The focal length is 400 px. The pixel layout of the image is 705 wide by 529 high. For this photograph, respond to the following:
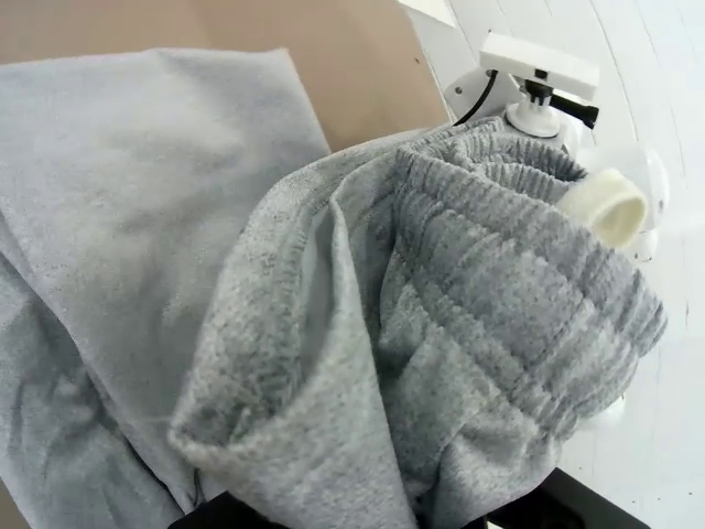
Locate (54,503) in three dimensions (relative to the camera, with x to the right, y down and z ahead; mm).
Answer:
(-141, 110, 126)

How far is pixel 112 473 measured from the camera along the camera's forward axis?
157mm

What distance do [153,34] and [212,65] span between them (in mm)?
54

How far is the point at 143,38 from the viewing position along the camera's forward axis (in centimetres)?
21.0

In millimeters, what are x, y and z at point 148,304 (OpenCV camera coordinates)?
(-111, 19, 197)

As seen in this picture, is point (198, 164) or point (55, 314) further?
point (198, 164)

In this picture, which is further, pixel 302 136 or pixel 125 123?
pixel 302 136

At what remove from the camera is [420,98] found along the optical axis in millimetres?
610

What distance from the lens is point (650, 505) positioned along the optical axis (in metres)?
2.19

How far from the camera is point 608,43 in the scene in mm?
1148

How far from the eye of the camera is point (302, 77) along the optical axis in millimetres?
350

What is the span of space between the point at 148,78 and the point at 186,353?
6.86 inches

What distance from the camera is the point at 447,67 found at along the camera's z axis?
1.46 metres

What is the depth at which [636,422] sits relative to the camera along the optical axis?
190.7 centimetres

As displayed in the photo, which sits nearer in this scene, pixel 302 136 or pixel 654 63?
pixel 302 136

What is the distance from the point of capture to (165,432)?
0.19 m

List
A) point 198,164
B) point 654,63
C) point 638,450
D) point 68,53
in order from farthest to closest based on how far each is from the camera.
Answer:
point 638,450 > point 654,63 > point 198,164 > point 68,53

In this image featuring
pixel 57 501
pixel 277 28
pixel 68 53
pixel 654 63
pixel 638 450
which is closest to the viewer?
pixel 57 501

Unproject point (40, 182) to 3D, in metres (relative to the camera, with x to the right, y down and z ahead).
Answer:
(-0.155, -0.044, 0.152)

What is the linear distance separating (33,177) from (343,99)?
1.069 ft

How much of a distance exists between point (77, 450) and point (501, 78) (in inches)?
13.47

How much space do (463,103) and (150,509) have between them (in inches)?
13.70

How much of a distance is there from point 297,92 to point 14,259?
0.27 metres
